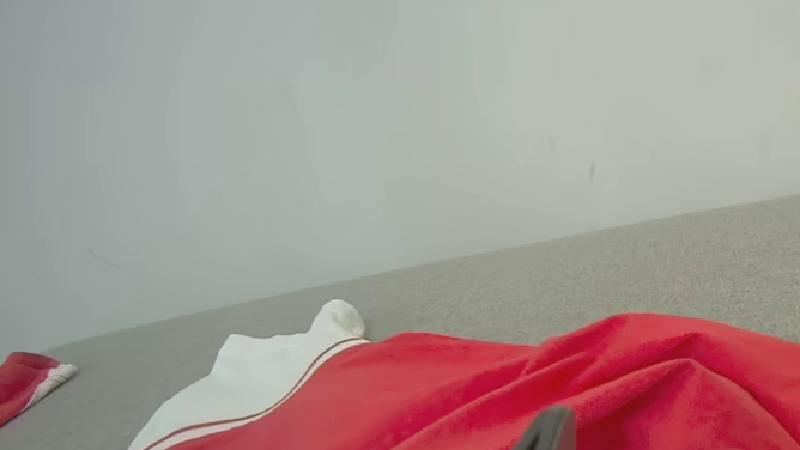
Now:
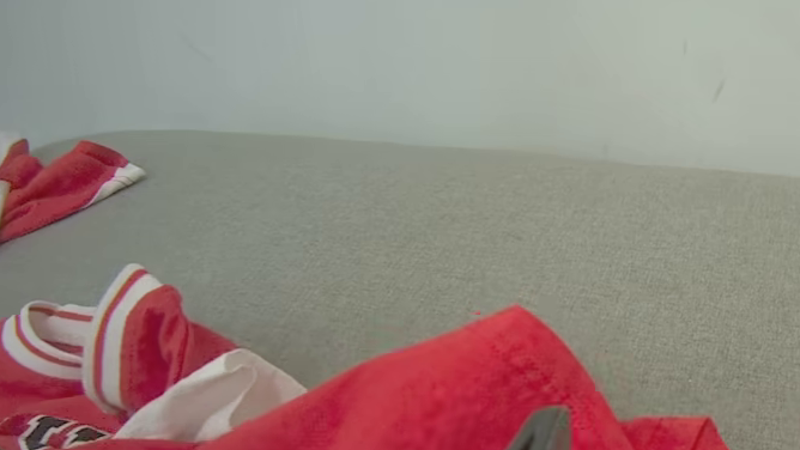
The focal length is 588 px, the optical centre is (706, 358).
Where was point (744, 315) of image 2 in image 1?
hidden
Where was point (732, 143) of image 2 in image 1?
[619, 212]
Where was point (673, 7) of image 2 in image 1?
[532, 111]
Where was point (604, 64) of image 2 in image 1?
[486, 175]
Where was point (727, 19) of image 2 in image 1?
[581, 108]
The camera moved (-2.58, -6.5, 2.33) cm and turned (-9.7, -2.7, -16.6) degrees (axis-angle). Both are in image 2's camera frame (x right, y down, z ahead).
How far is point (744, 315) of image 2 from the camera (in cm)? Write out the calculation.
Match in image 1: hidden, so can't triangulate
Depth ≈ 31.8 cm
